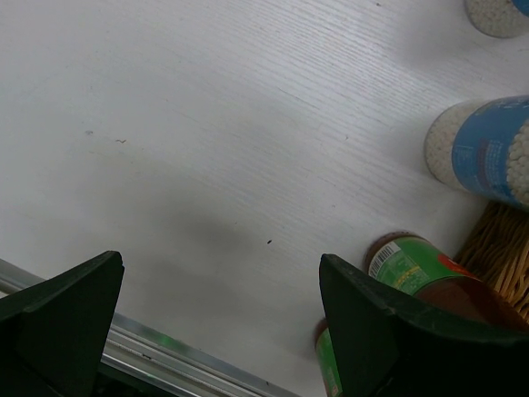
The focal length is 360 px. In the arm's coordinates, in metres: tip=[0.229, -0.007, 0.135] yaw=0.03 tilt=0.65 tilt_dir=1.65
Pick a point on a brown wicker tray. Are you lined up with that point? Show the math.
Brown wicker tray: at (494, 253)
Going straight down, the gripper lands at: (232, 205)
Gap right in the image: about 0.175 m
Gap up in the image: about -0.025 m
Image right, in the arm's axes = (cos(yaw), sin(yaw)) = (cos(0.03), sin(0.03)) = (1.000, 0.030)
Image up, in the arm's axes = (-sin(yaw), cos(yaw)) = (-0.030, 1.000)
Move = gap right * image right + gap up * image up = 0.175 * (1.000, 0.030) + (-0.025) * (-0.030, 1.000) = (0.176, -0.020) m
New position = tip + move = (0.229, -0.007) + (0.176, -0.020) = (0.405, -0.027) m
Length of the move = sqrt(0.176^2 + (-0.020)^2) = 0.177 m
Lined up (within 0.02 m)? 0.177 >= 0.02, so no
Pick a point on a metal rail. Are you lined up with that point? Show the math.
Metal rail: at (138, 350)
Going straight down, the gripper lands at: (232, 205)
Gap right in the image: about -0.086 m
Gap up in the image: about -0.136 m
Image right, in the arm's axes = (cos(yaw), sin(yaw)) = (cos(0.03), sin(0.03)) = (1.000, 0.030)
Image up, in the arm's axes = (-sin(yaw), cos(yaw)) = (-0.030, 1.000)
Move = gap right * image right + gap up * image up = -0.086 * (1.000, 0.030) + (-0.136) * (-0.030, 1.000) = (-0.082, -0.139) m
New position = tip + move = (0.229, -0.007) + (-0.082, -0.139) = (0.147, -0.146) m
Length of the move = sqrt((-0.082)^2 + (-0.139)^2) = 0.161 m
Lined up (within 0.02 m)? 0.161 >= 0.02, so no
